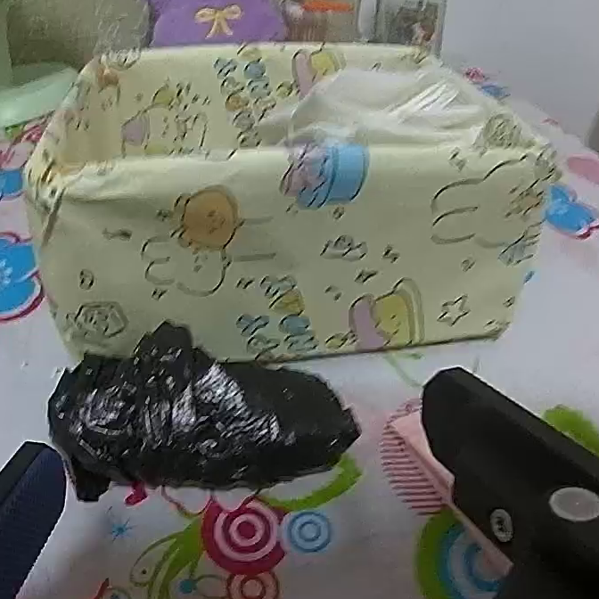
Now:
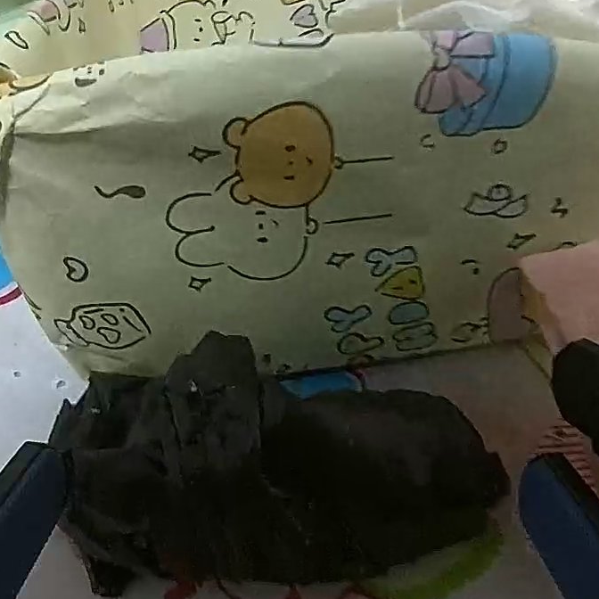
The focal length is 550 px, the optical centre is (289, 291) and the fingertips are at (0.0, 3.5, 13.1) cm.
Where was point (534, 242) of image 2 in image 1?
[377, 276]
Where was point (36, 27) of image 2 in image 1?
[63, 125]
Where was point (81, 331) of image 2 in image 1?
[83, 323]
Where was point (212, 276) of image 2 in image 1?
[166, 290]
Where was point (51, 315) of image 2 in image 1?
[64, 312]
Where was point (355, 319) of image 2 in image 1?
[257, 326]
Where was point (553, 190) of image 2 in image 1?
[384, 240]
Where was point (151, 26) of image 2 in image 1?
[131, 121]
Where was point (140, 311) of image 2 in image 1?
[122, 310]
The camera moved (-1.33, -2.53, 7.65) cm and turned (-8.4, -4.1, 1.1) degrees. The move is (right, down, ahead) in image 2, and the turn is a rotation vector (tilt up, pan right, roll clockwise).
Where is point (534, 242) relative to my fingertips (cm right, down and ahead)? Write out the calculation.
In image 1: (377, 276)
Lens distortion: too large to triangulate
Depth ≈ 12.4 cm
Right of the camera ≈ 6.0 cm
Down from the camera ≈ -1.2 cm
From the fingertips = (right, down, depth) − fingertips = (6.0, -1.2, 12.4) − (0.0, 3.5, 13.1) = (6.0, -4.7, -0.7) cm
If I closed now, would that point be between the fingertips? no
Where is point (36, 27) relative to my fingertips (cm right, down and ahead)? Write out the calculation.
In image 1: (63, 125)
Lens distortion: too large to triangulate
Depth ≈ 11.7 cm
Right of the camera ≈ -6.4 cm
Down from the camera ≈ -6.7 cm
From the fingertips = (right, down, depth) − fingertips = (-6.4, -6.7, 11.7) − (0.0, 3.5, 13.1) = (-6.4, -10.2, -1.4) cm
If I closed now, would that point be between the fingertips? no
